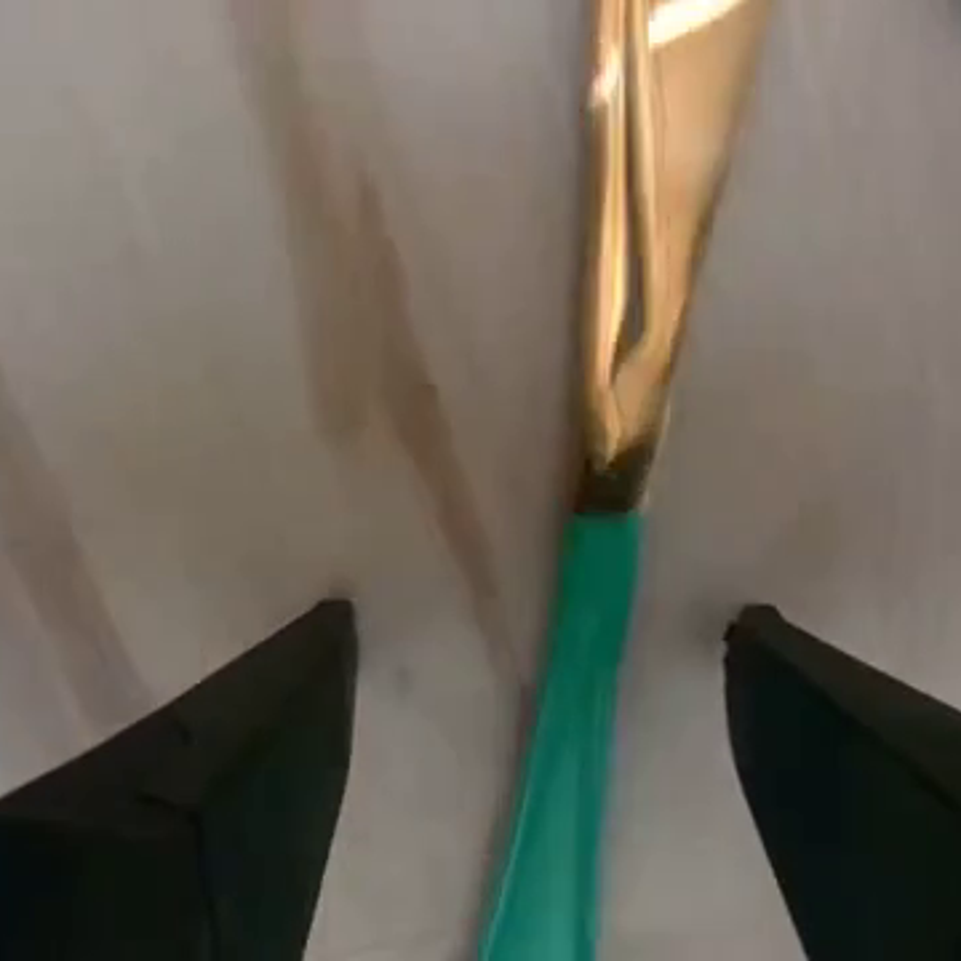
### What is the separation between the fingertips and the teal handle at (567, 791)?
2.6 centimeters

